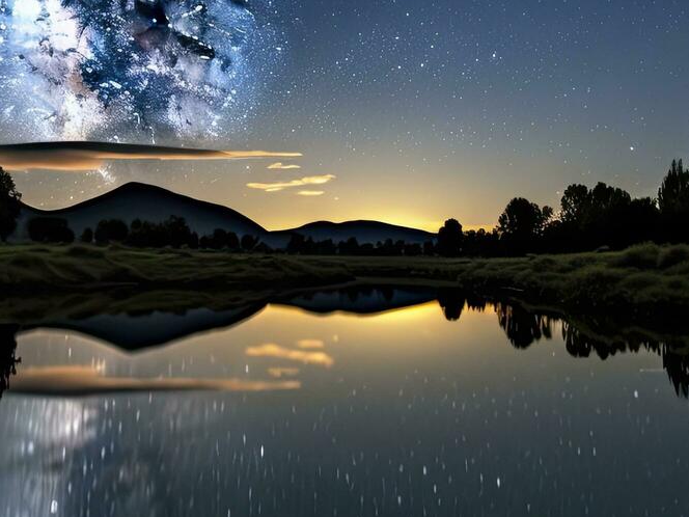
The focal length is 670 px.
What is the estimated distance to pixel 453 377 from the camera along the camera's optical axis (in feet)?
56.8

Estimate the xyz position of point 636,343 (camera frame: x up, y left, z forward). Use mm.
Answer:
(-2812, -9569, 22752)

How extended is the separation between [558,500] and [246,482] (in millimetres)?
3860

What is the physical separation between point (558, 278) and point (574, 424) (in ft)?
144

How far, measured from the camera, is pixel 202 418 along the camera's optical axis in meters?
12.3

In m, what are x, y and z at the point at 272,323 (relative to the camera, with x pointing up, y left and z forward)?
(-3.07, 3.44, 31.34)

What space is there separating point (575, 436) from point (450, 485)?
3453 mm

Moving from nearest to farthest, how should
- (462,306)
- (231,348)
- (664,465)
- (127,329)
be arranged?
(664,465)
(231,348)
(127,329)
(462,306)

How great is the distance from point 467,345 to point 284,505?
17033 mm

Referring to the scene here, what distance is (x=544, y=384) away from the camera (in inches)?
628

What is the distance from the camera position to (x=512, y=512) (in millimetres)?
7859

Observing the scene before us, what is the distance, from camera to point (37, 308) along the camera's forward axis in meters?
35.1

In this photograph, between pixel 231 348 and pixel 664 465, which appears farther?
pixel 231 348

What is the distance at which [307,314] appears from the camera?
125 feet

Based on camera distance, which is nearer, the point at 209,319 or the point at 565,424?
the point at 565,424

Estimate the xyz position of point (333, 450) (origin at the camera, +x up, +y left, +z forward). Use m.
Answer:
(-2.94, 0.19, 10.37)

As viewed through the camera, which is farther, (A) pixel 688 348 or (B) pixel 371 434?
(A) pixel 688 348

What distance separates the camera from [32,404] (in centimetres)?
1291

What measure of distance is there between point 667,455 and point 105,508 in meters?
7.83

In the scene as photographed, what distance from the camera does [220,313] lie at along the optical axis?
118 ft

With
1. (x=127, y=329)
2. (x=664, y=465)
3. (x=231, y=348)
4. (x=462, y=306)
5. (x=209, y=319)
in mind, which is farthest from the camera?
(x=462, y=306)

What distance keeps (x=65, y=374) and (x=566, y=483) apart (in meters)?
12.3

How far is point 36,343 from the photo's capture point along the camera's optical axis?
2174cm
